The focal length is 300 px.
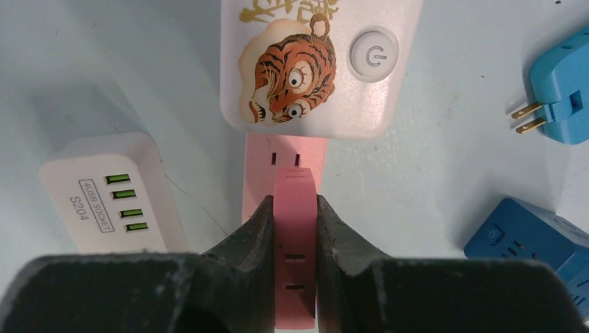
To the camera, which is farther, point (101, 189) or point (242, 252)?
point (101, 189)

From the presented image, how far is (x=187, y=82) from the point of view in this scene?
16.5 cm

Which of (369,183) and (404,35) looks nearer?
(404,35)

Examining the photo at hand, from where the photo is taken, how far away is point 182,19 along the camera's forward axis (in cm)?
15.1

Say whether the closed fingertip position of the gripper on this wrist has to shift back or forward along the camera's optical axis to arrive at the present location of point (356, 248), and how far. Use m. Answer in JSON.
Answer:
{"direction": "back", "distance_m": 0.067}

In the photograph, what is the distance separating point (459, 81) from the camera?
183mm

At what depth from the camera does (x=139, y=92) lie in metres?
0.164

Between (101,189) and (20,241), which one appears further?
(20,241)

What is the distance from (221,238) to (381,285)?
19.8 centimetres

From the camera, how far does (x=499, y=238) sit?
22.0cm

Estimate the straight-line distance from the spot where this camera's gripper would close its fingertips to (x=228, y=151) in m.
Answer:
0.062

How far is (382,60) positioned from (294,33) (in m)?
0.026

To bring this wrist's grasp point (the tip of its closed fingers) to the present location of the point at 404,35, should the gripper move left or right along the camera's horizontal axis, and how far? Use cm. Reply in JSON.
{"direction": "right", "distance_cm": 3.1}

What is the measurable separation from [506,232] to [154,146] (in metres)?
0.249

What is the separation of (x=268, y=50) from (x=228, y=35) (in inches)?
0.45

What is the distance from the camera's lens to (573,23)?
17.5cm

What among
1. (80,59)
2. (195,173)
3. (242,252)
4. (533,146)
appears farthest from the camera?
(533,146)

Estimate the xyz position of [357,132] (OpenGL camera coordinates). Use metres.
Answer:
(0.020, 0.011, -0.098)

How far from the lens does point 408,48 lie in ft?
0.284

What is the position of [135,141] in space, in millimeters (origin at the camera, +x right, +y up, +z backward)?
(-89, 15, -165)

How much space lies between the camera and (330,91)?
0.089 m

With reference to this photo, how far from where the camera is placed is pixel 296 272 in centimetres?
9.9

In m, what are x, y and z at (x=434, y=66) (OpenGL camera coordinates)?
(0.082, 0.061, -0.177)

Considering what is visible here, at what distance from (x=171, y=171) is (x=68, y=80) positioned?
0.071 meters

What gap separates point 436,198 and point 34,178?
0.877ft

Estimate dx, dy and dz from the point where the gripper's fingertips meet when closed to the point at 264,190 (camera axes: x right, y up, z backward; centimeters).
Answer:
(-1.8, 0.4, -2.1)

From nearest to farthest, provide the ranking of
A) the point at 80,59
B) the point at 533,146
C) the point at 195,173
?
the point at 80,59
the point at 195,173
the point at 533,146
